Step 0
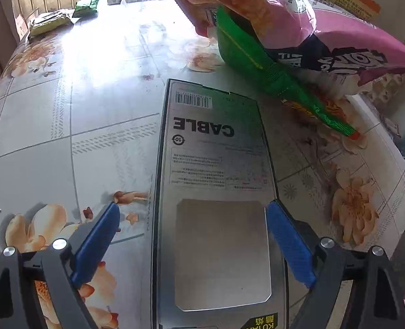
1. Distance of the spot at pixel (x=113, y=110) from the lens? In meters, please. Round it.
0.16 meters
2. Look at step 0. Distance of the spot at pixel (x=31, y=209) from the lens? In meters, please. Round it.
0.11 meters
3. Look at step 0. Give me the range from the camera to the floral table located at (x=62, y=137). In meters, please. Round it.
0.14 meters
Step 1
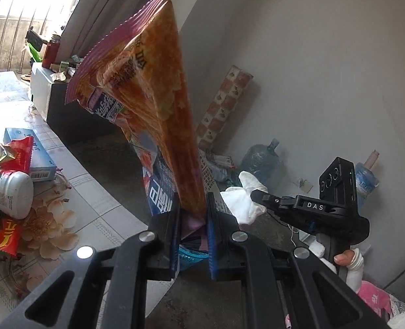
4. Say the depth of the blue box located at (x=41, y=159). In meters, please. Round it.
0.25 meters
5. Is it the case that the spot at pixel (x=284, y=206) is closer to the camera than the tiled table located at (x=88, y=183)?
Yes
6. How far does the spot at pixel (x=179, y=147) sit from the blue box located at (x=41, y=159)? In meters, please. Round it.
0.31 meters
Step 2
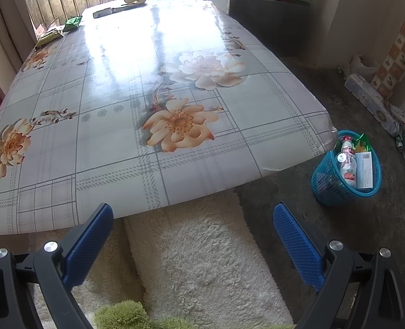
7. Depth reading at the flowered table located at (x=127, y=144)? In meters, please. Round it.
0.22 meters
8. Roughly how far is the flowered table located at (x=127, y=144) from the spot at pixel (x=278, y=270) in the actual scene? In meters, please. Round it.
0.62 meters
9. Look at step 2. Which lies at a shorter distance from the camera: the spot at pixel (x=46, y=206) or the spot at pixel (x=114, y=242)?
The spot at pixel (x=46, y=206)
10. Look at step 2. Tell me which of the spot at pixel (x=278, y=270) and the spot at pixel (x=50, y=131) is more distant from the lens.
The spot at pixel (x=278, y=270)
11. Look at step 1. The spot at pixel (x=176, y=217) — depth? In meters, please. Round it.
0.09 meters
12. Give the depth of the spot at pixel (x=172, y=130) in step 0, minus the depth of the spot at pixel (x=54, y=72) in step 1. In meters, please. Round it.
-0.62 meters
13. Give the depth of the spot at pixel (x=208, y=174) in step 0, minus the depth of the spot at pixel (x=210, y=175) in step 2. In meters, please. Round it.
-0.08 meters
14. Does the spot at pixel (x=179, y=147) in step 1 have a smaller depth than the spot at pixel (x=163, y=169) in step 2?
Yes
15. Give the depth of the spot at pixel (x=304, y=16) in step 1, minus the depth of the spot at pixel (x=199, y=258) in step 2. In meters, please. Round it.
0.94 meters
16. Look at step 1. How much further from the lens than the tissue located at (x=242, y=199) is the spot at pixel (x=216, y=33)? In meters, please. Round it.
1.00 meters
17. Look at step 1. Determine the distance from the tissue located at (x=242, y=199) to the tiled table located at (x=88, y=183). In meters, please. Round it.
0.27 meters
